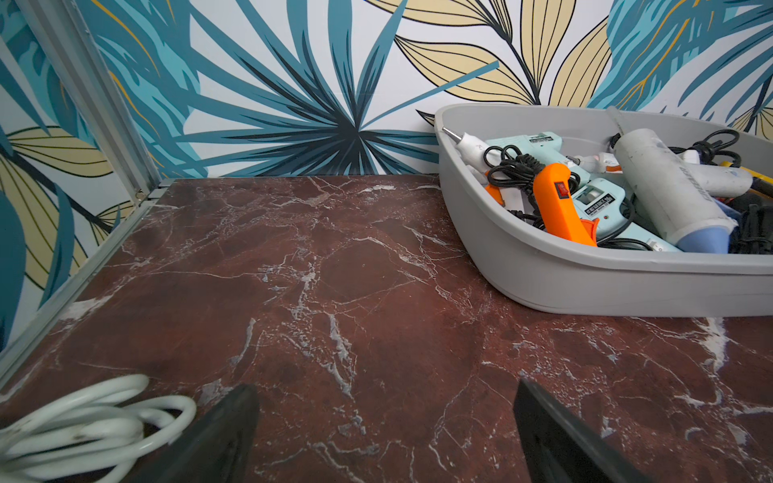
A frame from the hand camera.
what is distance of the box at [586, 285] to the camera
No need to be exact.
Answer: 20 centimetres
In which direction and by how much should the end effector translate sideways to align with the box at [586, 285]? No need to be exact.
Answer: Right by 15 centimetres
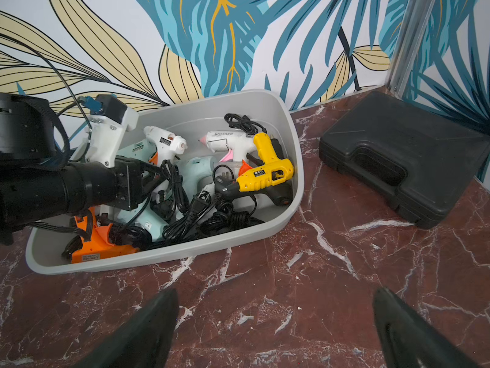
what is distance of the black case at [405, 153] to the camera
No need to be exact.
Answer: 35 centimetres
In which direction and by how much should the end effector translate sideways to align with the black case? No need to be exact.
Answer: Right by 22 centimetres
